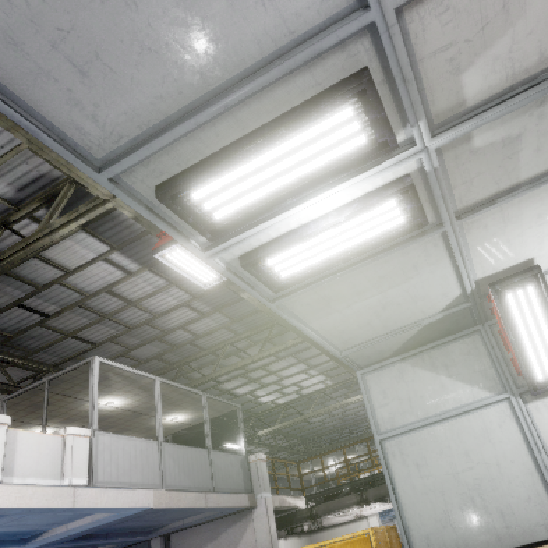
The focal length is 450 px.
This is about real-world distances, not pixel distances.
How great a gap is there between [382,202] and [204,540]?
46.5 ft

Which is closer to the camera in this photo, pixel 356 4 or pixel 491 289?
pixel 356 4

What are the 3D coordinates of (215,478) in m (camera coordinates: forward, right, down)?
(12.57, -1.64, 5.90)

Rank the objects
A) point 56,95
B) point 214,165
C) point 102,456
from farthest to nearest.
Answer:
point 102,456
point 214,165
point 56,95

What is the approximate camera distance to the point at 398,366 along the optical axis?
638 cm

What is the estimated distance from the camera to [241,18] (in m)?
2.48

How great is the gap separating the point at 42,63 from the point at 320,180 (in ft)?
5.59

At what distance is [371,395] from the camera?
21.0 ft

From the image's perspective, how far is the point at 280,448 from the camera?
82.5 feet

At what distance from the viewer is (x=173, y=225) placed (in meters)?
3.61

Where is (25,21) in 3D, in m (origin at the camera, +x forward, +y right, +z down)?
(2.40, -1.12, -1.15)

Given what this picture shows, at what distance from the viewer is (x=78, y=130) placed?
2880 mm

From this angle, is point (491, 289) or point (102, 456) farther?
point (102, 456)

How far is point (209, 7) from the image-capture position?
2.42 m

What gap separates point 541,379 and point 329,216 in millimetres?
3658

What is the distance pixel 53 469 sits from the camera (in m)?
8.89

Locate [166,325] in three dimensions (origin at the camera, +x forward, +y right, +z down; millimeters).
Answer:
(14240, -3211, 1661)

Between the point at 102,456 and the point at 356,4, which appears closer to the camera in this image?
the point at 356,4

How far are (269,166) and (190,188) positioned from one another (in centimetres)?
58

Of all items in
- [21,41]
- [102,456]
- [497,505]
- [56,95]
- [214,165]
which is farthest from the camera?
[102,456]

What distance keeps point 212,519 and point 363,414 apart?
14543 mm

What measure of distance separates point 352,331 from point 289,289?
144 cm

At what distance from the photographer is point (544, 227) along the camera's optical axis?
438cm
